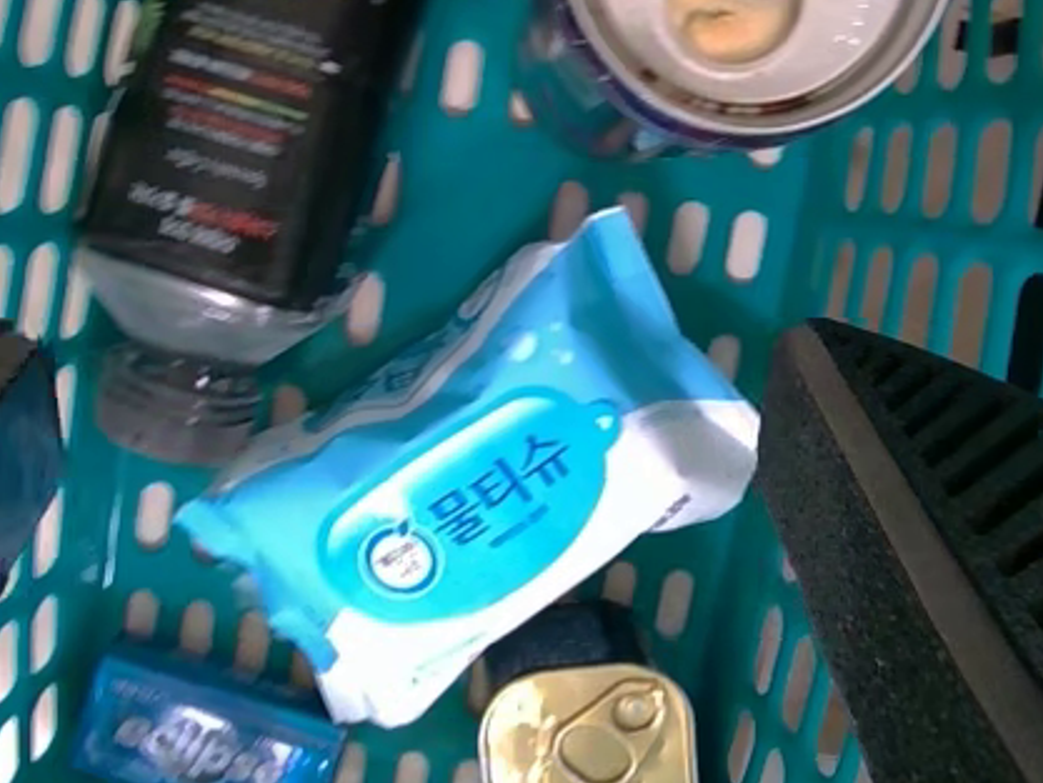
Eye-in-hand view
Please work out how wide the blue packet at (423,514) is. 7.8 centimeters
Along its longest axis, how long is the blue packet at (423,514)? 13.8 centimeters
